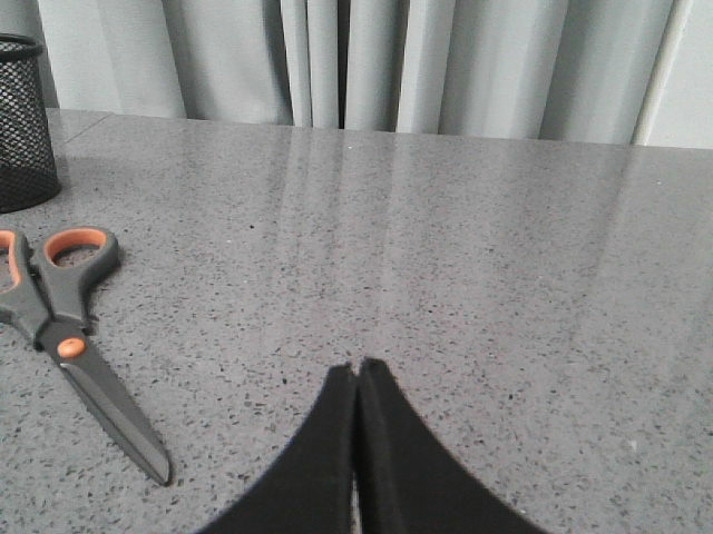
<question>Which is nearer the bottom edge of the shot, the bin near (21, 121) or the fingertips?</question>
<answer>The fingertips.</answer>
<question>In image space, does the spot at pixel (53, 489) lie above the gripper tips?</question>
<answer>No.</answer>
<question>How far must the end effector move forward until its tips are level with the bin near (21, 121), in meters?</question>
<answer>0.253 m.</answer>
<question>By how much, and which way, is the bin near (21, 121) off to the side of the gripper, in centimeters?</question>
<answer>20.7 cm to the left.</answer>
